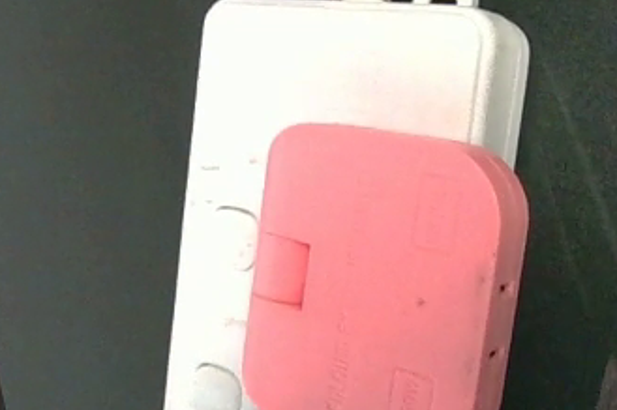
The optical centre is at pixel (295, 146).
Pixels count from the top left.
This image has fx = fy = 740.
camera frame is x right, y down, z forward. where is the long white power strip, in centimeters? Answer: (2.7, -1.7, 15.7)
